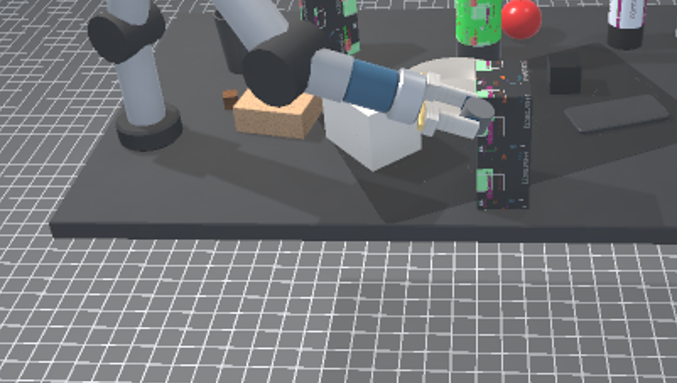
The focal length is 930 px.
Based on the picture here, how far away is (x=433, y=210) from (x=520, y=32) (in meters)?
0.489

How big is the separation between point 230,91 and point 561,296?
42.02 inches

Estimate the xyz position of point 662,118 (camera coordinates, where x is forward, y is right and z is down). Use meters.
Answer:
(1.354, 0.480, -0.108)

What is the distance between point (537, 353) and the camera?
2.050 metres

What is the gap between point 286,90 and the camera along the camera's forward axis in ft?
3.415

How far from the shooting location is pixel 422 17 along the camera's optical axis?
1.709 meters

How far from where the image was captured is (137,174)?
4.470 ft

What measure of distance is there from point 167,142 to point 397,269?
102.9cm

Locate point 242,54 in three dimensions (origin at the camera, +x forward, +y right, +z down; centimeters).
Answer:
(156.2, -16.0, -23.0)

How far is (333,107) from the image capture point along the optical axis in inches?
52.74

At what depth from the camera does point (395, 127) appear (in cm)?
130.2

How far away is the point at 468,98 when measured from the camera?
109.7 cm

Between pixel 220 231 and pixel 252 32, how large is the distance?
0.313 meters

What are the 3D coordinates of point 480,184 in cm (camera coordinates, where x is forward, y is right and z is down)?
(120.0, 18.4, -0.9)

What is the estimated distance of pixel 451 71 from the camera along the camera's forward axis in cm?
151.4

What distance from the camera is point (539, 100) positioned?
1436mm
